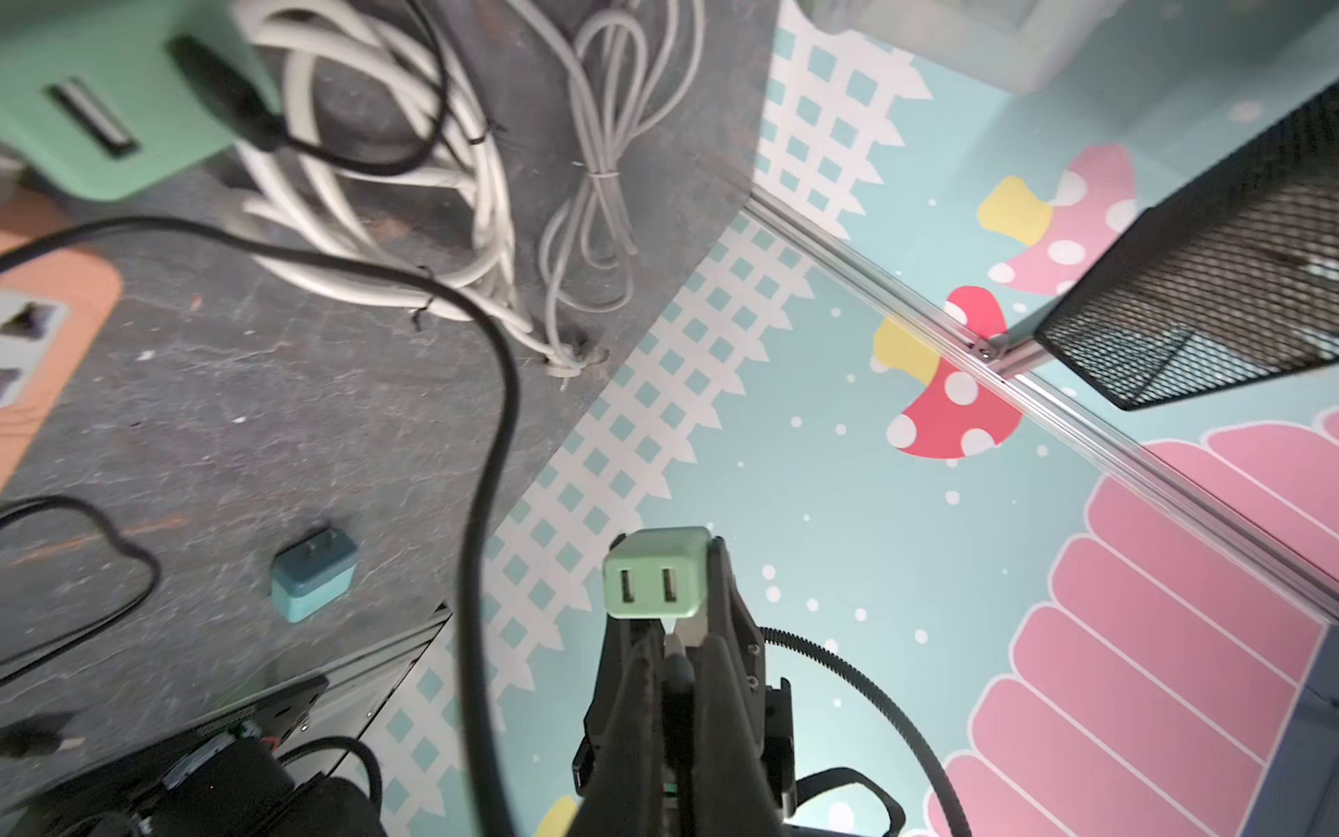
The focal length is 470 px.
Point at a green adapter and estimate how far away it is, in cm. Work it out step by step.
Pixel: (657, 559)
Edges: (603, 572), (706, 572)
Apparent size = 706 - 603 = 103 px
Real size ~ 4.9 cm
Distance = focal length * real size / apparent size = 470 * 4.9 / 103 = 22.4 cm
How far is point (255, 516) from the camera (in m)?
0.26
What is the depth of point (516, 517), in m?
0.68
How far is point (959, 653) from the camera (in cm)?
61.2
